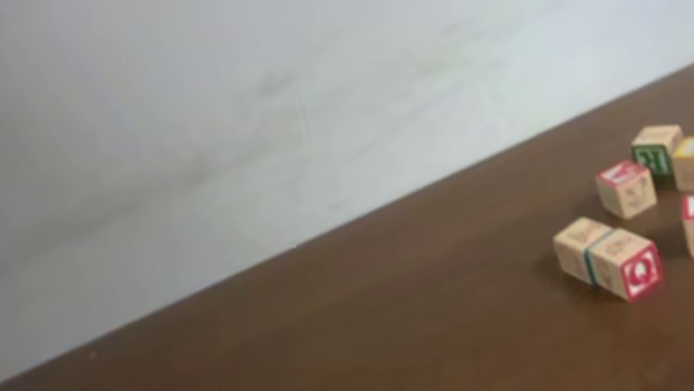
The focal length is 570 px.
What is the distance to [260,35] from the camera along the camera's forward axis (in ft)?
1.88

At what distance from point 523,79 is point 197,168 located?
35.9 cm

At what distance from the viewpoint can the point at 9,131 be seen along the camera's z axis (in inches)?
23.50

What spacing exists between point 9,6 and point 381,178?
383 millimetres

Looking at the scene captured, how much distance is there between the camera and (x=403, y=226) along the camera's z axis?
1.882 ft

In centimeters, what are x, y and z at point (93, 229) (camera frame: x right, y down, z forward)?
(-26.9, 3.8, 63.6)

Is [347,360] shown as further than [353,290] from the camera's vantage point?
No

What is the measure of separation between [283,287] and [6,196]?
301 millimetres

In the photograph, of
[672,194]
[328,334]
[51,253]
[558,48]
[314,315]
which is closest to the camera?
[672,194]

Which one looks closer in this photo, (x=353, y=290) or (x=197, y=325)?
(x=353, y=290)

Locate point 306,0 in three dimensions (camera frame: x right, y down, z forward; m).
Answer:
(-0.037, -0.186, 0.562)

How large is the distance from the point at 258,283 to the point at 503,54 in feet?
1.16

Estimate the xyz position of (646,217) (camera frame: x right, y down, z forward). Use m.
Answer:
(0.225, 0.016, 0.403)

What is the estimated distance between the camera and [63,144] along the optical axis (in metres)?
0.60

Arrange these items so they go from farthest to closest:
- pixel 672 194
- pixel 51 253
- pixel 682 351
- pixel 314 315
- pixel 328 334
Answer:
1. pixel 51 253
2. pixel 314 315
3. pixel 328 334
4. pixel 672 194
5. pixel 682 351

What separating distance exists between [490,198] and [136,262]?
395mm

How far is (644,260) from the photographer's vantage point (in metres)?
0.33

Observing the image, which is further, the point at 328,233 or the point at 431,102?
the point at 328,233

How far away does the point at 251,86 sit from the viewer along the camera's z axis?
23.17 inches

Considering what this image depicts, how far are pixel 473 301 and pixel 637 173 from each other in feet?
0.51

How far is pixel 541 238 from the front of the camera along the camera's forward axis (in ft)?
1.45

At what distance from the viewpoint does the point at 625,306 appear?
13.28 inches

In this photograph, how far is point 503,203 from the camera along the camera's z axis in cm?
52.3
